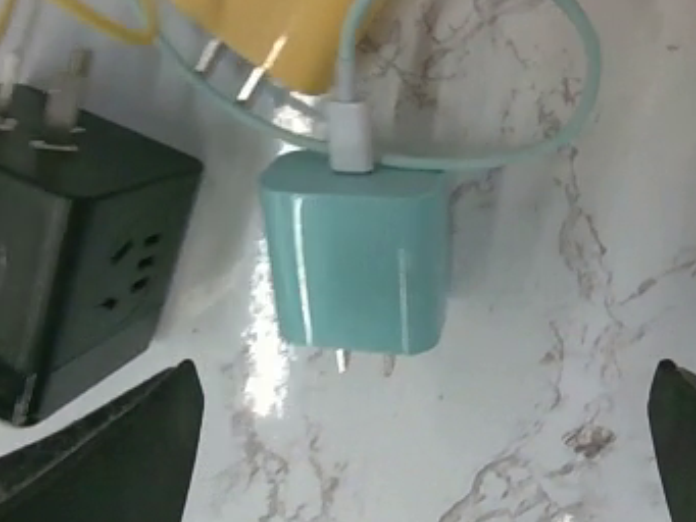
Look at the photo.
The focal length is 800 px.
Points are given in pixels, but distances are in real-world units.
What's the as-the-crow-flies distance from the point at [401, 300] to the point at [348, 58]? 5.6 cm
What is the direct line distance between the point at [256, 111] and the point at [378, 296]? 6.5 cm
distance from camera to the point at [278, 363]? 23.2 cm
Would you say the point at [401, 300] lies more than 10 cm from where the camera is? Yes
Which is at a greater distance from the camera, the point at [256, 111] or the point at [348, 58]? The point at [256, 111]
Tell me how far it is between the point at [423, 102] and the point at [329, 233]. 4.7 cm
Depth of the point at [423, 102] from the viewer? 20.2 cm
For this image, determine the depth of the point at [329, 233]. 18.0 cm
